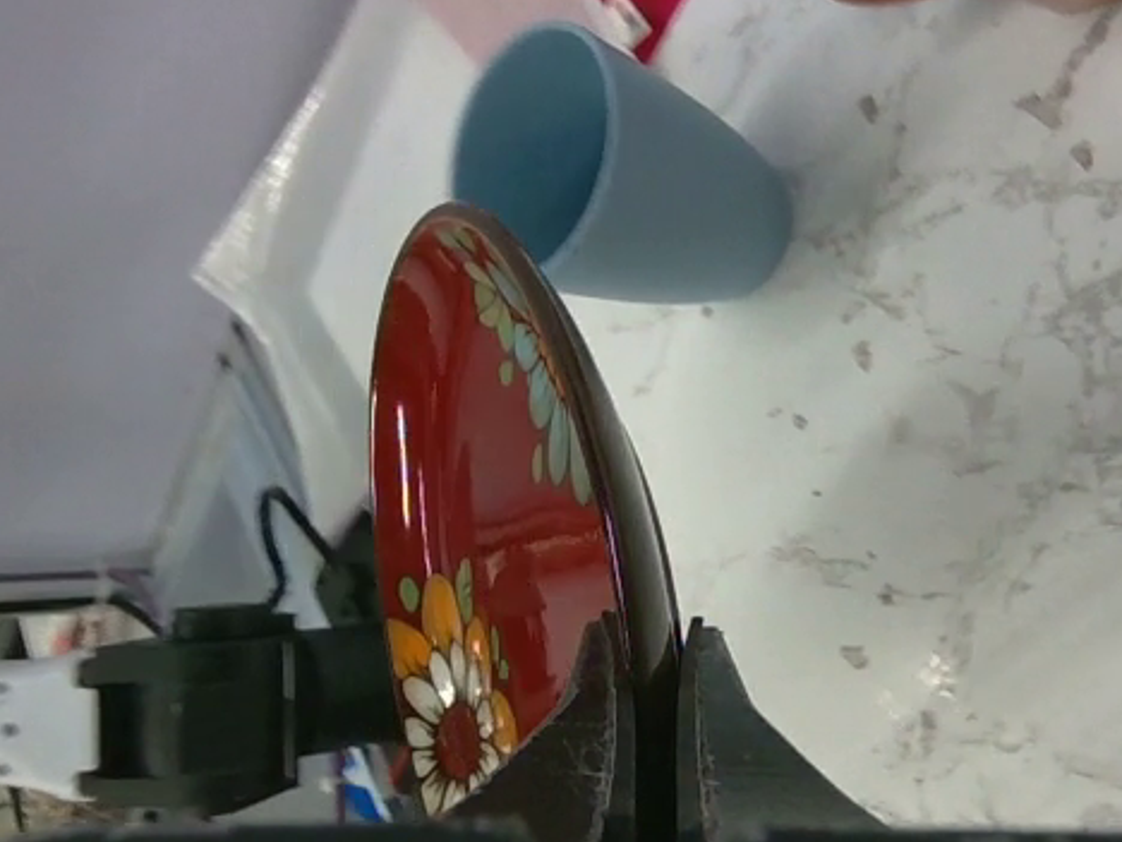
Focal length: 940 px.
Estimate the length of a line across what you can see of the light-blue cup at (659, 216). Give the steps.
Physical span ~ 11.7 cm
Opposite edges: (473, 92), (761, 284)
Span in the image = sqrt((761 - 473)**2 + (284 - 92)**2) = 346 px
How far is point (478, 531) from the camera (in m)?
0.204
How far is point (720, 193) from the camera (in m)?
0.300
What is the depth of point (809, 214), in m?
0.338
